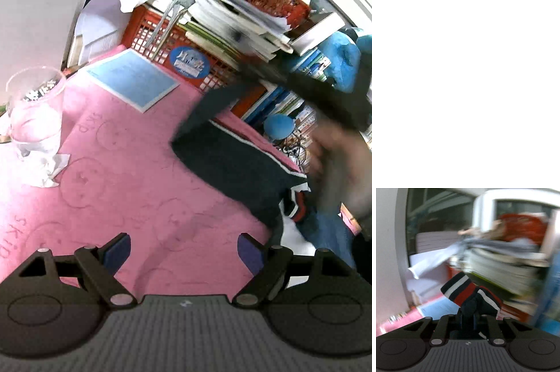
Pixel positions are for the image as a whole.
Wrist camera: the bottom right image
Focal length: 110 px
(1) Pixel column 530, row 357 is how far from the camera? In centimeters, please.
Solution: 3.6 centimeters
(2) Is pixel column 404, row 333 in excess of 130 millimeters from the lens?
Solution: No
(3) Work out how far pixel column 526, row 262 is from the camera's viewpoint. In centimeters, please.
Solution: 21.1 centimeters
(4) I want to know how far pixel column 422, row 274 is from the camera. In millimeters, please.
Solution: 303 millimeters
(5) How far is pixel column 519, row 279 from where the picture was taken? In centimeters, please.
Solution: 20.7 centimeters
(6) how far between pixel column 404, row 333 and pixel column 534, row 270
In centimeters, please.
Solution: 25.6 centimeters
